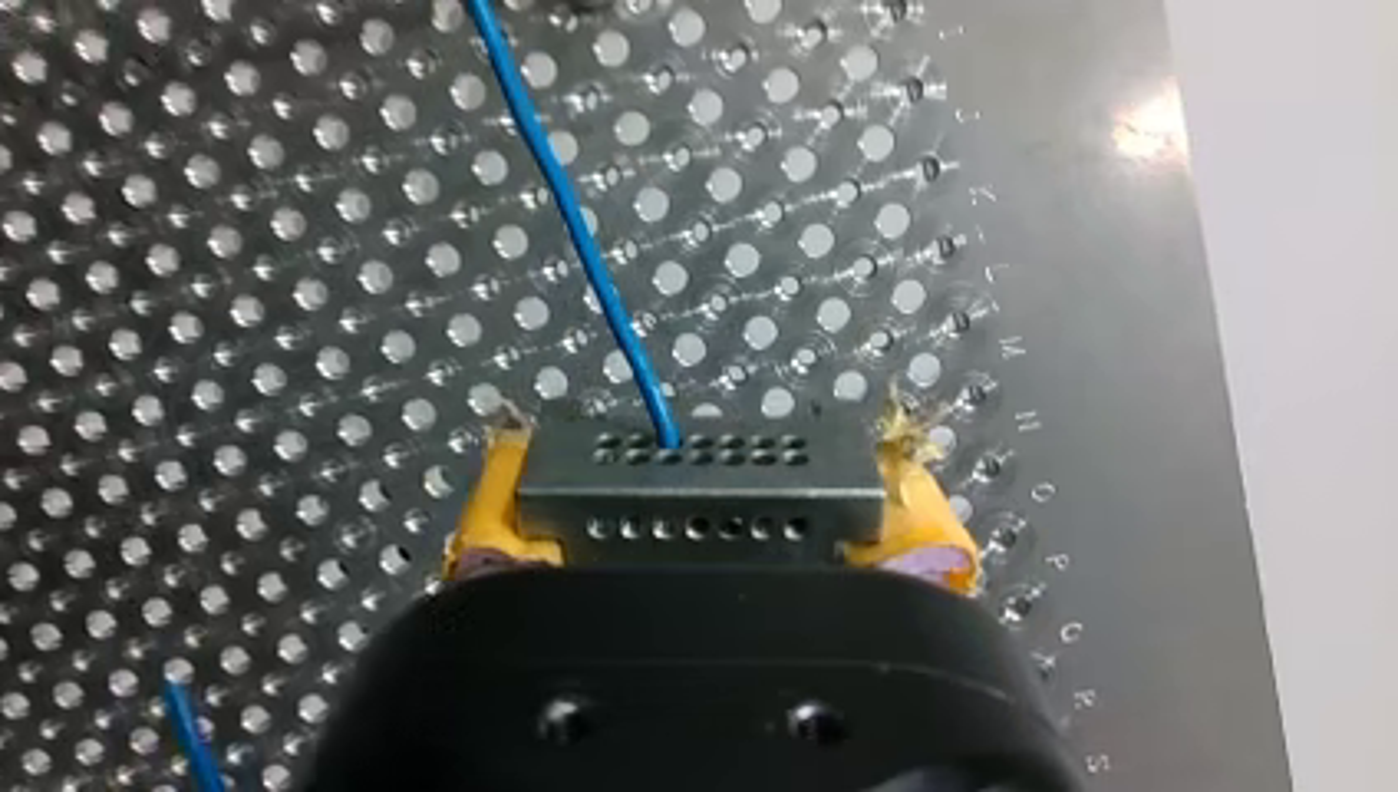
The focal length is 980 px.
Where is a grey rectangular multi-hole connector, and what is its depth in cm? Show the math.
Pixel: (763, 493)
Edges: (519, 491), (881, 491)
Size in the image = 881 - 519 = 362 px
Actual size ≈ 4.3 cm
Depth = focal length · actual size / size in the image = 980 · 4.3 / 362 = 11.6 cm
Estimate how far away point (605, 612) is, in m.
0.08
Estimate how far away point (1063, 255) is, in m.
0.25
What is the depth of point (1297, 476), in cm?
26.9
